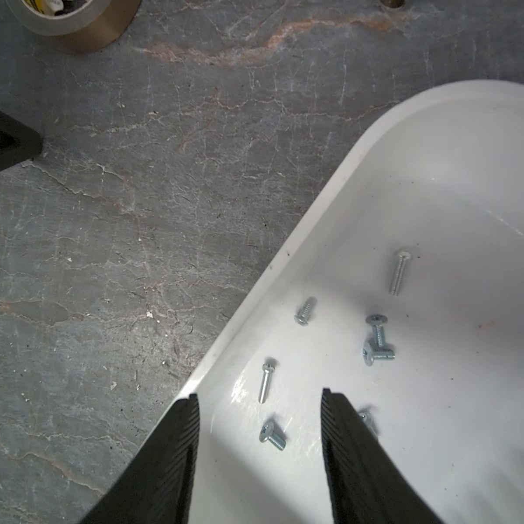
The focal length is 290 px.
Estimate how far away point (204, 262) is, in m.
0.192
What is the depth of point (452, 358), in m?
0.162
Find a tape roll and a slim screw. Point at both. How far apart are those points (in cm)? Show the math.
Tape roll: at (81, 31), depth ≈ 19.3 cm
Slim screw: at (267, 366), depth ≈ 17.8 cm
Difference in the image plane ≈ 23.4 cm
Depth difference = 19.3 - 17.8 = 1.5 cm
Total distance = √(difference in the image plane² + depth difference²) = √(23.4² + 1.5²) = 23.4 cm
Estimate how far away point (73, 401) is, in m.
0.209
